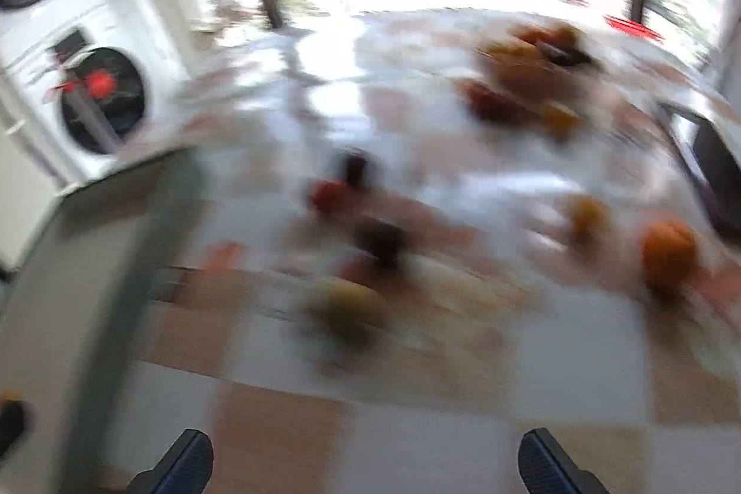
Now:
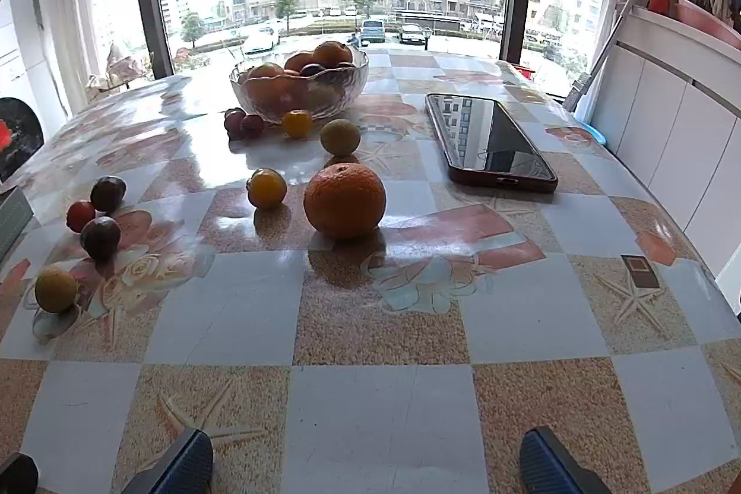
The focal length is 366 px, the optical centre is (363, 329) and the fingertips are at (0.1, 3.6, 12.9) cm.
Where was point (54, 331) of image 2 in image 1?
[339, 358]
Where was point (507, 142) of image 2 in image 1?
[735, 183]
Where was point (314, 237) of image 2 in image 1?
[631, 279]
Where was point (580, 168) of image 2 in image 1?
out of view
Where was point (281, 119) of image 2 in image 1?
[539, 109]
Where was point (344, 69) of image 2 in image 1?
[588, 60]
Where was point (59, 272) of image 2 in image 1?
[348, 282]
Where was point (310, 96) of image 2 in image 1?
[562, 87]
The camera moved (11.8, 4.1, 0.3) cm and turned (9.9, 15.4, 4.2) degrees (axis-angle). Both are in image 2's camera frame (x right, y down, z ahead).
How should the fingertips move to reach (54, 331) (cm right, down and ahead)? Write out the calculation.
Match in image 1: (339, 358)
Lens distortion: too large to triangulate
Depth ≈ 14.3 cm
Right of the camera ≈ -16.5 cm
Down from the camera ≈ 0.1 cm
Offset = (right, down, depth) − fingertips = (-16.5, 0.1, 14.3) − (0.1, 3.6, 12.9) = (-16.6, -3.5, 1.4) cm
Between the fingers? no
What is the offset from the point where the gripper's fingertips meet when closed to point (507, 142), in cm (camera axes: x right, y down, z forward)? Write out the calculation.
Match in image 1: (735, 183)
Lens distortion: too large to triangulate
Depth ≈ 22.8 cm
Right of the camera ≈ 10.5 cm
Down from the camera ≈ -13.6 cm
Offset = (right, down, depth) − fingertips = (10.5, -13.6, 22.8) − (0.1, 3.6, 12.9) = (10.4, -17.2, 9.9) cm
Between the fingers? no
